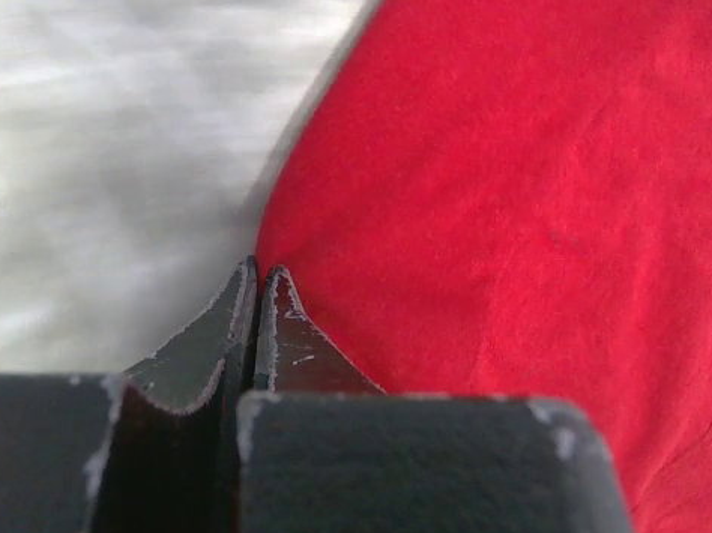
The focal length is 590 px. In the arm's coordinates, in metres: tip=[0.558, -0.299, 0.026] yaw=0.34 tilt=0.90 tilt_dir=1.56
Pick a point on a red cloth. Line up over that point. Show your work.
Red cloth: pixel (518, 207)
Where the gripper would land: (263, 277)
Gap right in the picture: about 0.082 m
Gap up in the picture: about 0.017 m
Picture right, in the arm's axes = (cos(yaw), sin(yaw)) = (cos(0.34), sin(0.34)) = (0.943, 0.333)
Picture up, in the arm's axes = (-sin(yaw), cos(yaw)) = (-0.333, 0.943)
Move = gap right * picture right + gap up * picture up = 0.082 * (0.943, 0.333) + 0.017 * (-0.333, 0.943) = (0.072, 0.043) m
Goal = tip + move = (0.558, -0.299) + (0.072, 0.043) = (0.630, -0.256) m
Length of the move = sqrt(0.072^2 + 0.043^2) = 0.084 m
Lined up before moving (within 0.02 m)? 0.084 >= 0.02, so no
